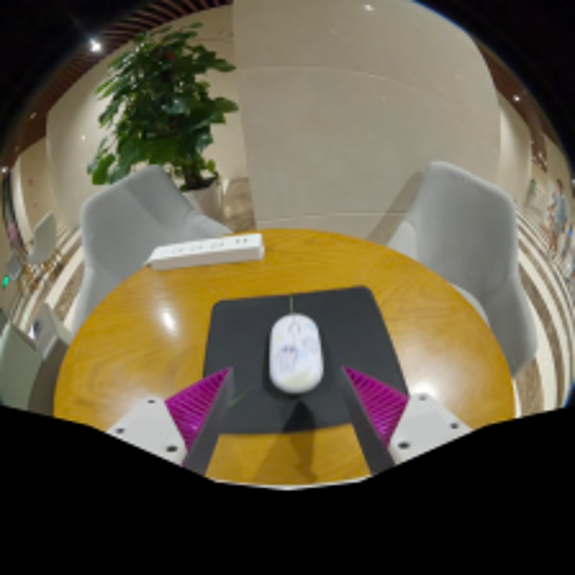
1. Check whether the width of the white mouse seen at (296, 363) is under 27 millimeters. Reply YES or NO.
NO.
2. Who's farther from the camera here, the white mouse seen at (296, 363) or the potted plant seen at (147, 127)?
The potted plant.
